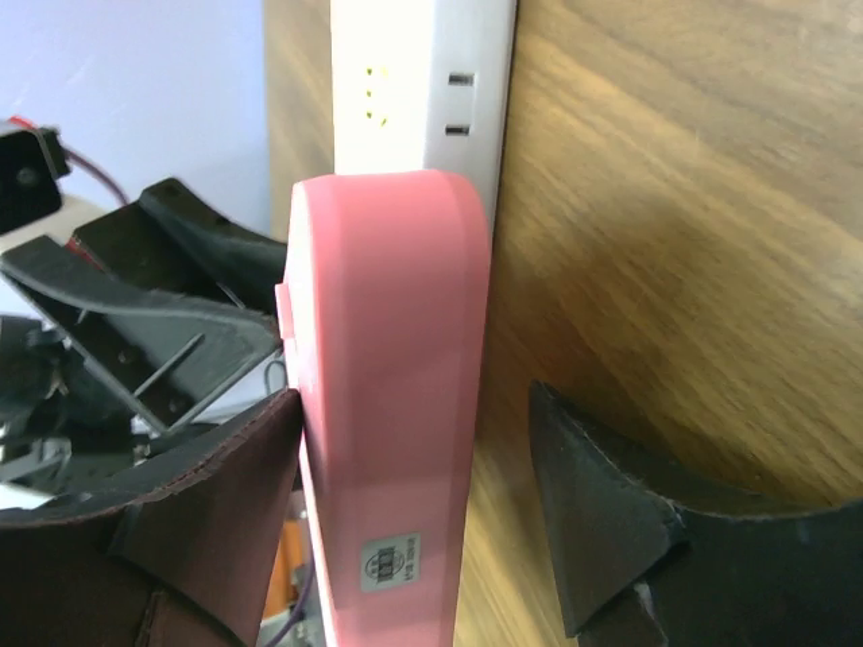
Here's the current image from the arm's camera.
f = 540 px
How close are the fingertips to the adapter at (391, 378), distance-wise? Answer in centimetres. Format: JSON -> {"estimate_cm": 5.9}
